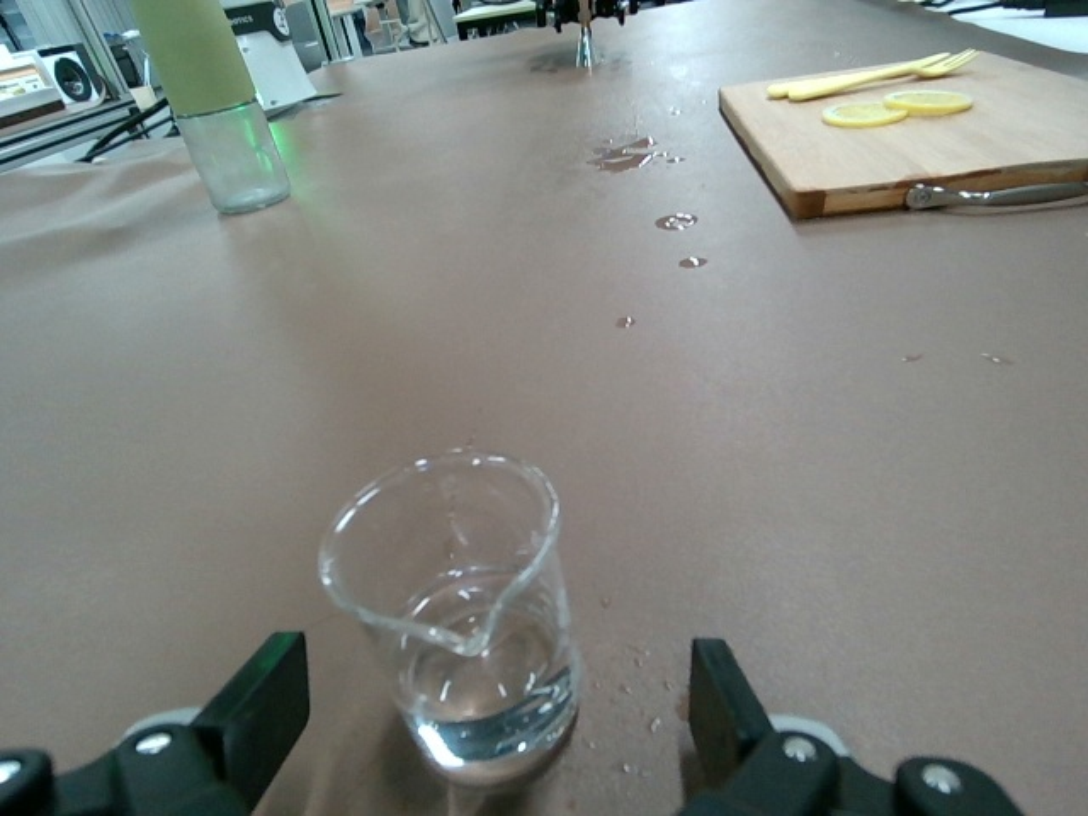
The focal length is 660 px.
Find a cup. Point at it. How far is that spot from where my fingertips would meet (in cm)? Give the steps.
Where the fingertips would meet: pixel (504, 650), depth ~ 16.4 cm
Cup: pixel (453, 612), depth ~ 18.3 cm
Forward = object depth - fingertip depth = 18.3 - 16.4 = 1.9 cm
Right of the fingertips ~ -1.6 cm
Down from the fingertips ~ -0.4 cm
Total distance = sqrt(forward**2 + right**2 + down**2) = sqrt(1.9**2 + (-1.6)**2 + (-0.4)**2) = 2.5 cm
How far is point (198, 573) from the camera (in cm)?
21.4
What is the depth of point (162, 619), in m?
0.200
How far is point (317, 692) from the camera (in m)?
0.171
